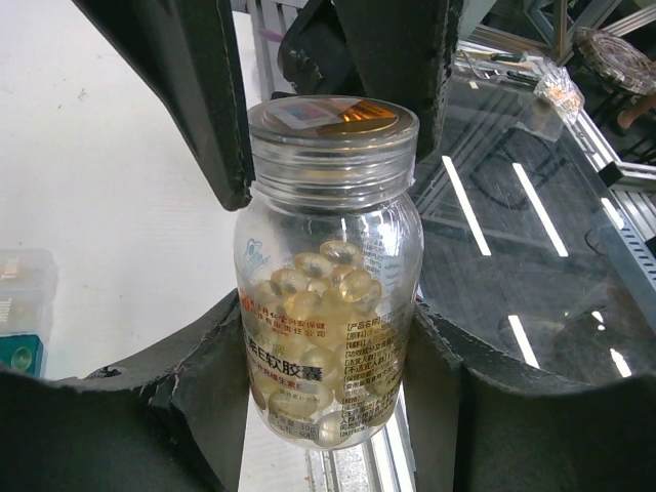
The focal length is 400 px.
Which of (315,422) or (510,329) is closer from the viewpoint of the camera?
(315,422)

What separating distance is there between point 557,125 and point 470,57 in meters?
0.18

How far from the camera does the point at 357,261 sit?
9.3 centimetres

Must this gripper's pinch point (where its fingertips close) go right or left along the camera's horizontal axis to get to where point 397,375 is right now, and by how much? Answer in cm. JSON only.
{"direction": "right", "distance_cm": 2.1}

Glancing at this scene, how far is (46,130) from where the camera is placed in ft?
1.08

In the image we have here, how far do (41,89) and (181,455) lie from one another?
40.1 centimetres

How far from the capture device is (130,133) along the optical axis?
0.35m

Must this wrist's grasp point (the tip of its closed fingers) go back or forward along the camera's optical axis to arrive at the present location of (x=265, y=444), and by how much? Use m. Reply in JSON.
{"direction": "forward", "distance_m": 0.107}

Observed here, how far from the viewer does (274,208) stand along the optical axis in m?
0.09

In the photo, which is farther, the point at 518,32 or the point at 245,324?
the point at 518,32

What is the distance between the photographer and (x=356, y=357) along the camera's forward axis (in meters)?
0.11

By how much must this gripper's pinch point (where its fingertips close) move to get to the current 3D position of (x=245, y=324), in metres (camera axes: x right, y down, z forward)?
(-0.023, 0.002, -0.039)

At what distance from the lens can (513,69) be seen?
0.69m

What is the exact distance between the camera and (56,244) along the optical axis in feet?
0.93

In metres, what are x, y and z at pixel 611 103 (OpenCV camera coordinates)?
(1.191, -0.619, 1.672)

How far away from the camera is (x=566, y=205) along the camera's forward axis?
1.712 ft

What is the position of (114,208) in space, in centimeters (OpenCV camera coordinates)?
(-16.7, -3.2, 31.2)

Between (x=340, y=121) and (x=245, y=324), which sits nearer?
(x=340, y=121)

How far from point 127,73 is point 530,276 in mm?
463

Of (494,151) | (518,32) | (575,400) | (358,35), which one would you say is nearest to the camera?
(575,400)

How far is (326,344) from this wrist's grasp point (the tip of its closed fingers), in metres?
0.05

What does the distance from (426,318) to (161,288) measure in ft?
0.76

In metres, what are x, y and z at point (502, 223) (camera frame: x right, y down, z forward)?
(0.200, -0.030, 0.459)

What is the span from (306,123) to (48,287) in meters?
0.25

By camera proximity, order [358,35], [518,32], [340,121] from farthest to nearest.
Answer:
[518,32], [358,35], [340,121]

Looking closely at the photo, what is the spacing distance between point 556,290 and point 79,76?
1.716 ft

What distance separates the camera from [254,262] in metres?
0.10
